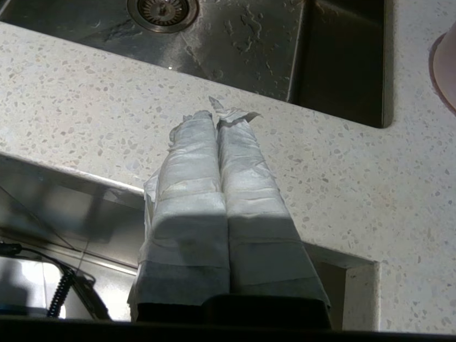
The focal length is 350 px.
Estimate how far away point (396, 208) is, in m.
0.23
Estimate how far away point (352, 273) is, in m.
0.23
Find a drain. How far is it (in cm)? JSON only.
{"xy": [162, 2], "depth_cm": 59.1}
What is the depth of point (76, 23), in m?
0.55
